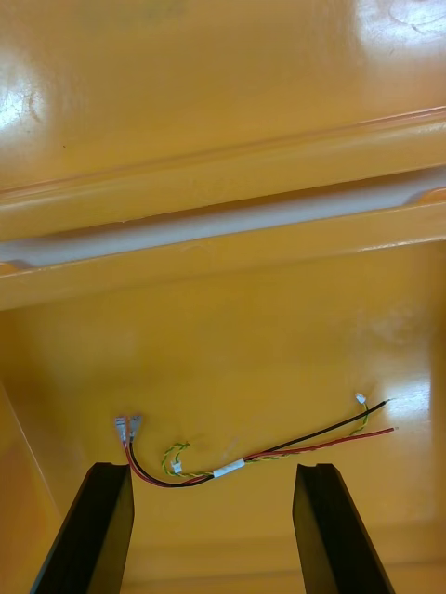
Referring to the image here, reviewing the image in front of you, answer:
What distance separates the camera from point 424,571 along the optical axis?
28.2cm

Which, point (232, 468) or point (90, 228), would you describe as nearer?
point (90, 228)

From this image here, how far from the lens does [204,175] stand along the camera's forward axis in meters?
0.127

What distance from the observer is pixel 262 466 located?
252 mm

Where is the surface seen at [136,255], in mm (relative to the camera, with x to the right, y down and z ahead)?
(-30, -16, 139)

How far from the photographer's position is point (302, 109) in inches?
6.94

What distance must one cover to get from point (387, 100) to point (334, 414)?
181 mm

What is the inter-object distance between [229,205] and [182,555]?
272mm

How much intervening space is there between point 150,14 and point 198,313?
14.8 centimetres

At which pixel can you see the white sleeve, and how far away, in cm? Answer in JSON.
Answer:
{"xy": [231, 467], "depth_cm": 25.1}

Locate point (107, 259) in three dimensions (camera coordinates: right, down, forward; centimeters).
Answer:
(-4.1, -1.4, 14.0)

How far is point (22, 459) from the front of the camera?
0.247 meters

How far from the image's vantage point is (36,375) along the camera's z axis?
0.233 metres

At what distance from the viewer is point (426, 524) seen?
269 mm

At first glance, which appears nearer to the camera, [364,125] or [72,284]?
[72,284]

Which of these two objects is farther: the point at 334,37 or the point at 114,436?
the point at 114,436

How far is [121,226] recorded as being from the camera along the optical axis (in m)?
0.196

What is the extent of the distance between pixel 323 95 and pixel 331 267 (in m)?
0.086
